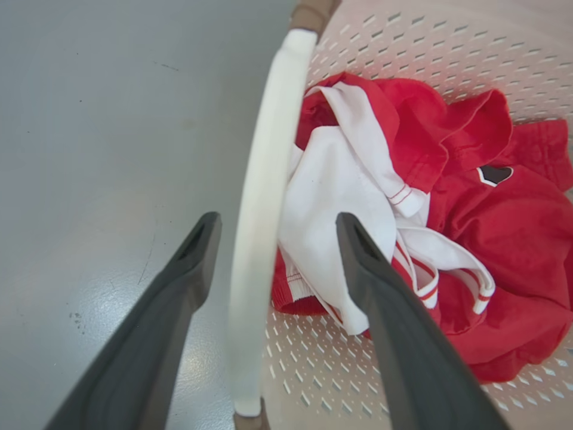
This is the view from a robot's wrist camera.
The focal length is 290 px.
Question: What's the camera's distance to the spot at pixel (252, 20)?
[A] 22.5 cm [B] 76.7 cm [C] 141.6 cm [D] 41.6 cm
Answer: A

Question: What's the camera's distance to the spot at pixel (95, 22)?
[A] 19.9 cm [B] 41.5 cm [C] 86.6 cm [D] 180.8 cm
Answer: A

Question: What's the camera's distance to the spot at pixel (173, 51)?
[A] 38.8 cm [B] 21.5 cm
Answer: B

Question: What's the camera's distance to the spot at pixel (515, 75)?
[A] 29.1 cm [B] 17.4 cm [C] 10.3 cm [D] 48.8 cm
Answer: B

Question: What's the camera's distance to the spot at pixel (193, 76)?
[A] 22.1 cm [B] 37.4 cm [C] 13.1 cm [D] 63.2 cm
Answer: A

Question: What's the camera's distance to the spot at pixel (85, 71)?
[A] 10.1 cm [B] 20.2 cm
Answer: B

